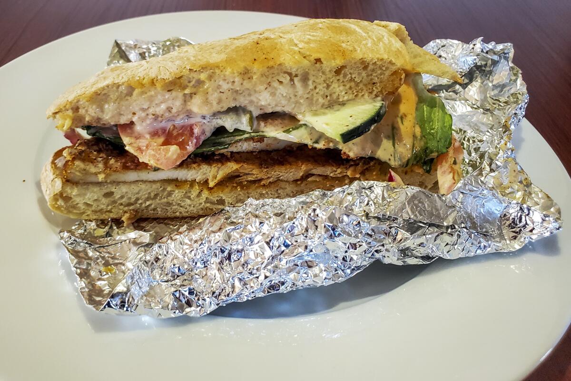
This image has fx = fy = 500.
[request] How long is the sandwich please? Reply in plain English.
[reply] Measured end to end, the sandwich is approximately 19.6 cm.
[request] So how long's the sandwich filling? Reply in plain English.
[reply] At its longest, the sandwich filling measures roughly 18.1 cm.
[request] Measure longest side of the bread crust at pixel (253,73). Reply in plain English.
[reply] From one end to the other, the bread crust at pixel (253,73) is roughly 17.4 cm.
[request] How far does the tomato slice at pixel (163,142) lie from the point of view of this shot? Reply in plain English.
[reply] Along the camera's viewing axis, the tomato slice at pixel (163,142) is 22.9 cm out.
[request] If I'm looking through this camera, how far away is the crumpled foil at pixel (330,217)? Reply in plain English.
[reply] As far as I can tell, the crumpled foil at pixel (330,217) is 21.0 cm from the camera.
